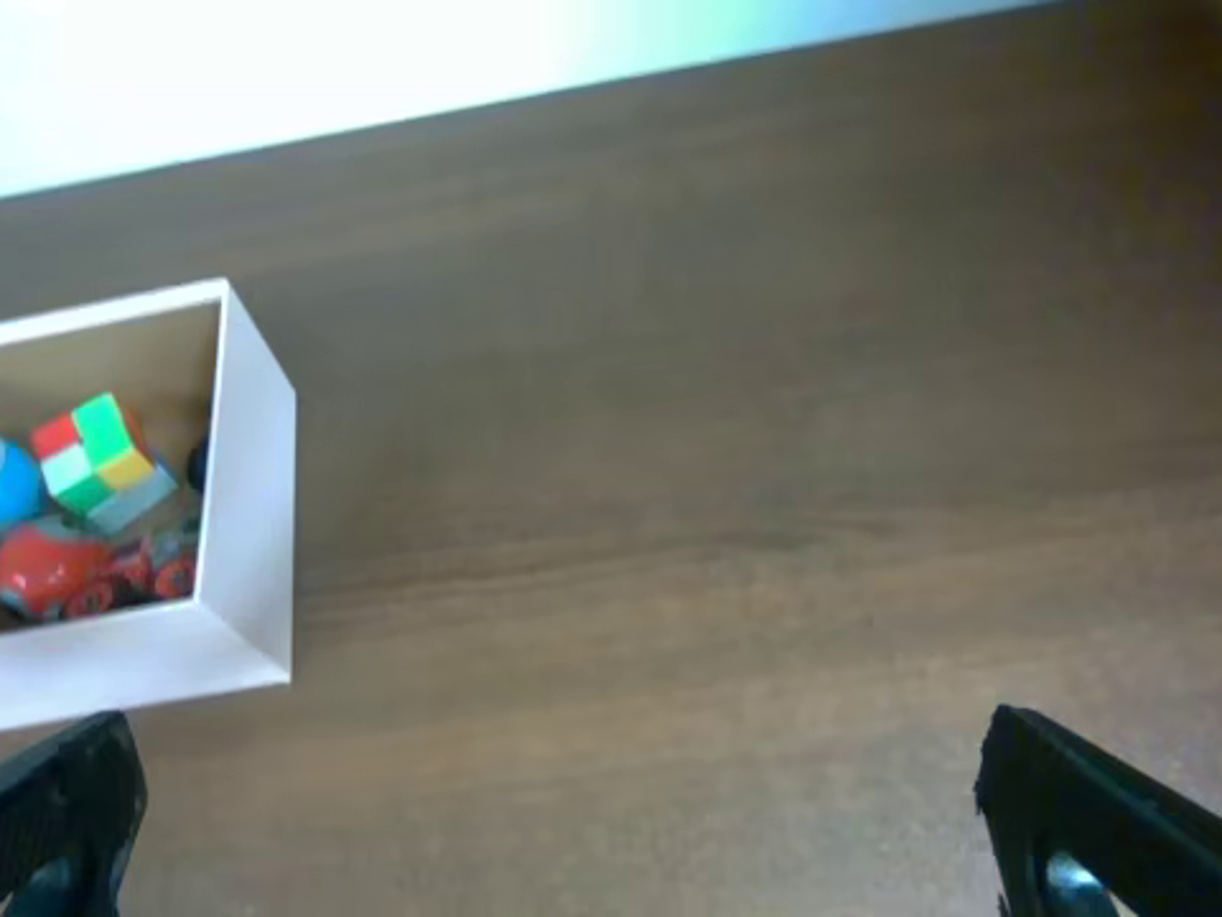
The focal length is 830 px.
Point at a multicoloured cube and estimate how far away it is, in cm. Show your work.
Position in the image: (108, 482)
Endpoints: (67, 414), (131, 521)
Span in the image = √((131 - 67)² + (521 - 414)²) = 125 px
Real span ≈ 7.0 cm
Depth = focal length × real span / span in the image = 830 × 7.0 / 125 = 46.5 cm
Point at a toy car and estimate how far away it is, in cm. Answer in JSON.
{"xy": [70, 576], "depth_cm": 41.3}
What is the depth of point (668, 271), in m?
0.537
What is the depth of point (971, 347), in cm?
47.5
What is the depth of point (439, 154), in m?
0.632
